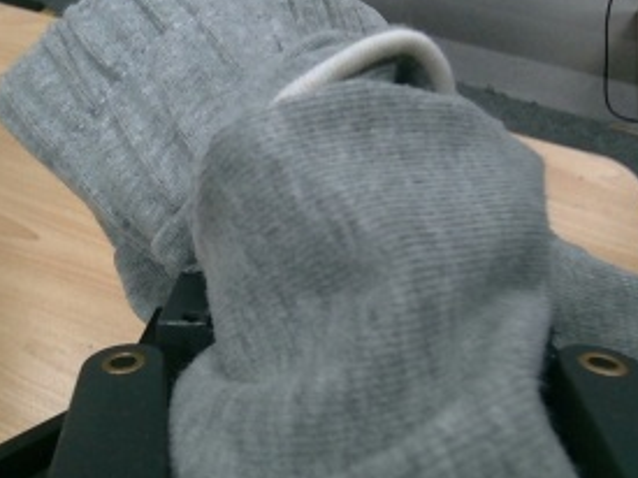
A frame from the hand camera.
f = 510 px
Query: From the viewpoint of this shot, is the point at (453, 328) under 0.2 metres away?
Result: yes
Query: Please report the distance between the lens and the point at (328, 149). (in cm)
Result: ~7.1 centimetres
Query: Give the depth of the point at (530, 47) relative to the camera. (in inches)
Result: ~59.0 inches
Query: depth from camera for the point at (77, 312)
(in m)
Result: ~0.236 metres
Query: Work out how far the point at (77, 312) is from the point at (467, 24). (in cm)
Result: ~159.1 centimetres
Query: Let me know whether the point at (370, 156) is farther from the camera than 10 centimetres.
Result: no
